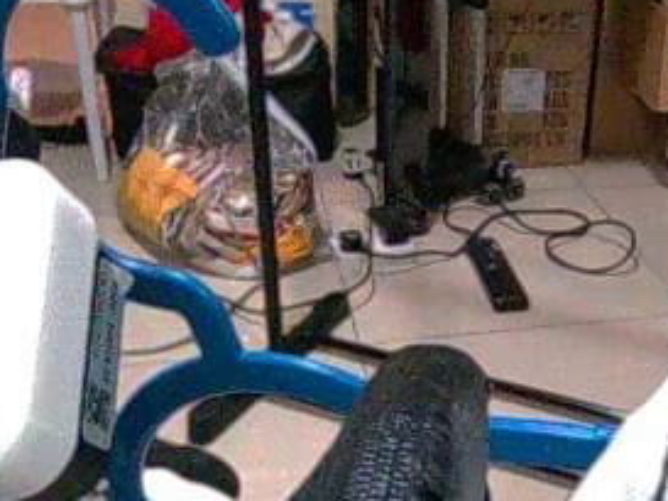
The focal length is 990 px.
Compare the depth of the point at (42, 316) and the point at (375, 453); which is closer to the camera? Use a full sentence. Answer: Measured from the camera, the closer of the point at (42, 316) and the point at (375, 453) is the point at (375, 453).
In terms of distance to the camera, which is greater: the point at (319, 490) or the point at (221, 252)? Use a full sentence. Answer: Checking the point at (319, 490) against the point at (221, 252), the farther from the camera turns out to be the point at (221, 252).
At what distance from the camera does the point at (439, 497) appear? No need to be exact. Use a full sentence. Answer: The point at (439, 497) is at a depth of 70 mm.
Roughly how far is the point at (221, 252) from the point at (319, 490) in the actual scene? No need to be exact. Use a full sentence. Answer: Taking depth into account, the point at (221, 252) and the point at (319, 490) are 1402 mm apart.
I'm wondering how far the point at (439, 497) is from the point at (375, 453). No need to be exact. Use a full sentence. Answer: distance from the point at (375, 453) to the point at (439, 497) is roughly 6 mm
